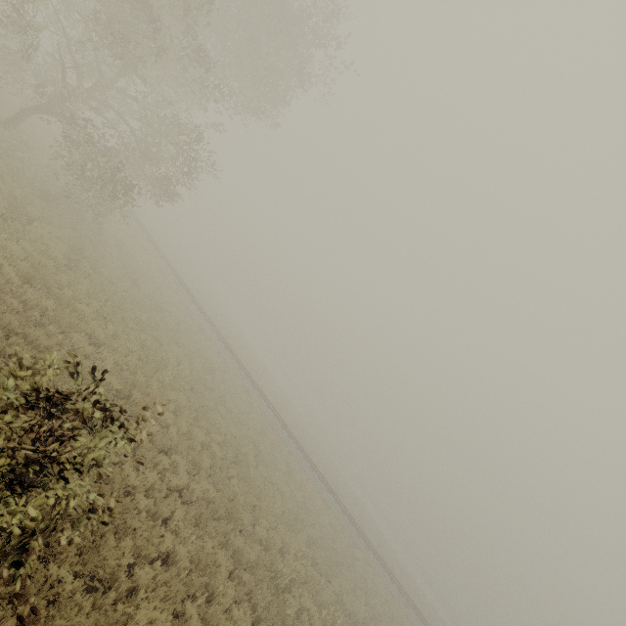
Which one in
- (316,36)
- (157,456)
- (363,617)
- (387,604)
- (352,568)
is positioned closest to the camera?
(157,456)

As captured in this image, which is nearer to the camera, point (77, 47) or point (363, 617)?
point (77, 47)

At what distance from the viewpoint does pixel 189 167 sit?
16781mm

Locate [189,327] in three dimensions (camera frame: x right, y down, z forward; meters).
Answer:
(-9.22, 1.06, 23.31)

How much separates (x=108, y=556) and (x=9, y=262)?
27.7 ft

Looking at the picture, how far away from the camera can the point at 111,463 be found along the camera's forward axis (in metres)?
7.48

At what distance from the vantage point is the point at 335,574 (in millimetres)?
14602

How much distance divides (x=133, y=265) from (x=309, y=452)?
2549 cm

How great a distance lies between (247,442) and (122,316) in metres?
9.07

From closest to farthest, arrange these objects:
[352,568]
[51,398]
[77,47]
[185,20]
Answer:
[51,398], [185,20], [77,47], [352,568]

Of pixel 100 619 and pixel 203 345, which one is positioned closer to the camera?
pixel 100 619

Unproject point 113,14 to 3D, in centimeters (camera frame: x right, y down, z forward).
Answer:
(-748, -1123, 1177)

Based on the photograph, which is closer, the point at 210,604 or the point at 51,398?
the point at 51,398

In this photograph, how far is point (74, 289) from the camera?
10938 mm

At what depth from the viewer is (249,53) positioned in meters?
16.8

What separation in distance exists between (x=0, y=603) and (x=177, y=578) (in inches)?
149

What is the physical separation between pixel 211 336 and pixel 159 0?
21.0m

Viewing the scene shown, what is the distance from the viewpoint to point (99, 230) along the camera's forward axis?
60.2 ft

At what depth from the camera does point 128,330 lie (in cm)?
1300

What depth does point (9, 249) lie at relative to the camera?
8.88 m

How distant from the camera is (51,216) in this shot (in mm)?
13312

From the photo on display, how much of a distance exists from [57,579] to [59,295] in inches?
301

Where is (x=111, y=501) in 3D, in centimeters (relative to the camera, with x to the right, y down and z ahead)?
(-282, 264, 439)
